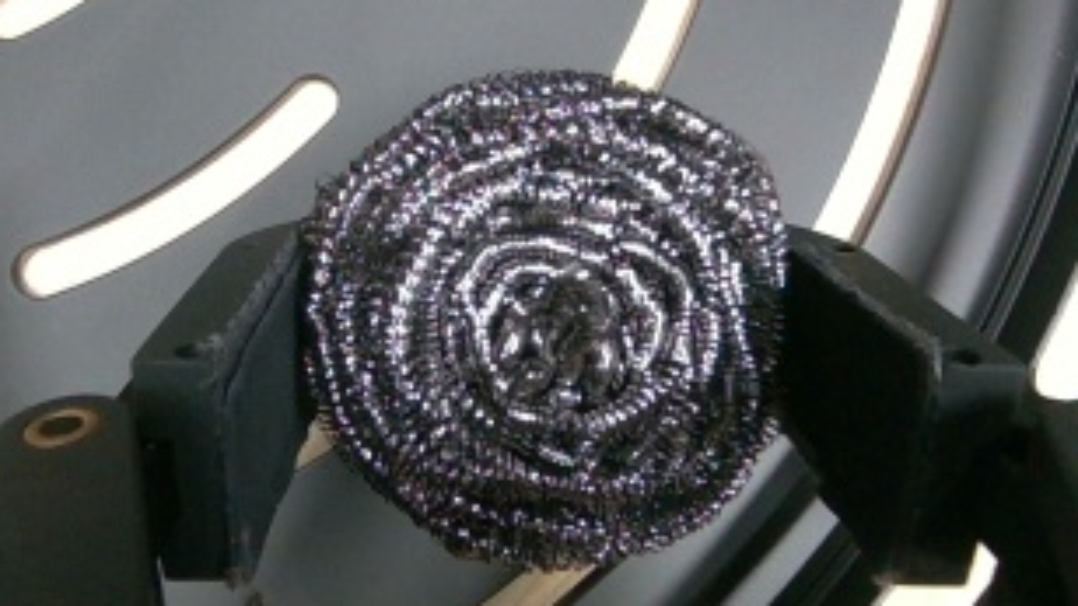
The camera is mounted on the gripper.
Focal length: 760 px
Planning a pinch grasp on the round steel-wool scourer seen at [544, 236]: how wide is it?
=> Roughly 5.1 cm.
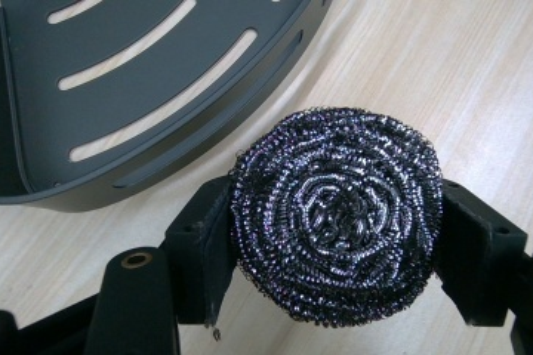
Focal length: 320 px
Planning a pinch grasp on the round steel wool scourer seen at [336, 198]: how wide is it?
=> Roughly 5.4 cm.
